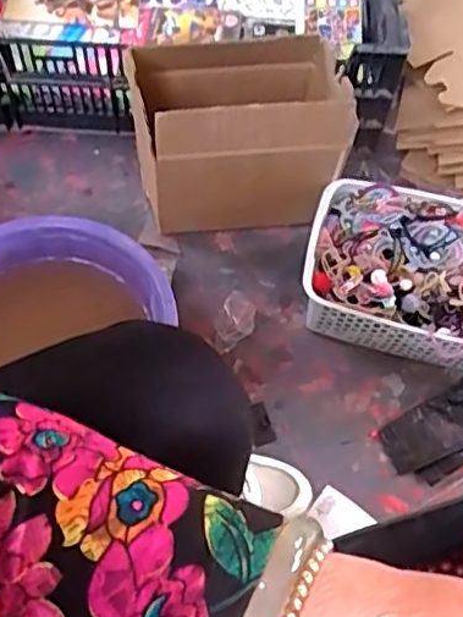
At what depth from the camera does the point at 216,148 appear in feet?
2.664

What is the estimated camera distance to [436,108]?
994mm

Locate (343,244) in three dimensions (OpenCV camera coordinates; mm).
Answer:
(133, -74, 841)

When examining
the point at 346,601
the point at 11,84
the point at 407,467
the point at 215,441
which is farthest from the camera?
the point at 11,84

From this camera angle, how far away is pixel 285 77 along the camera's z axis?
0.893 meters

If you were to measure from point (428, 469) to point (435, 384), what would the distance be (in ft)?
0.375

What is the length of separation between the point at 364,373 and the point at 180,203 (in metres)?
0.321

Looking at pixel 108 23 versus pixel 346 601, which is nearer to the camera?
pixel 346 601

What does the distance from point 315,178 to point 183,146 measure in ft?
0.571

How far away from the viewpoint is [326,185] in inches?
35.26

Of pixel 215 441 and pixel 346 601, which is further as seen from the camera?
pixel 215 441

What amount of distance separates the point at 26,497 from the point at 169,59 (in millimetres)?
680

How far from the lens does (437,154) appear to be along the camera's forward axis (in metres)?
0.993

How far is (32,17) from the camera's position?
1066 mm

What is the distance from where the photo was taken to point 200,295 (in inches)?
36.60

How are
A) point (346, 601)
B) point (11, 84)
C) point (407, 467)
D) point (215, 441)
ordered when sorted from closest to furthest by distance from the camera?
point (346, 601) → point (215, 441) → point (407, 467) → point (11, 84)

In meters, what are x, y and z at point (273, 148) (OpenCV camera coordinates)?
(0.047, -0.180, 0.815)

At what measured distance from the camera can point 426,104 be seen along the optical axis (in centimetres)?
100.6

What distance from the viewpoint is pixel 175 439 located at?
37.3 centimetres

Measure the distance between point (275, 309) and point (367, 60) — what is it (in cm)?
32.9

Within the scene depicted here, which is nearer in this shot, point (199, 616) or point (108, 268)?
point (199, 616)

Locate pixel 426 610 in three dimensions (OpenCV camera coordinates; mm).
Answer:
(69, 106, 239)

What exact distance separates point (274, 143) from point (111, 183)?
287 mm
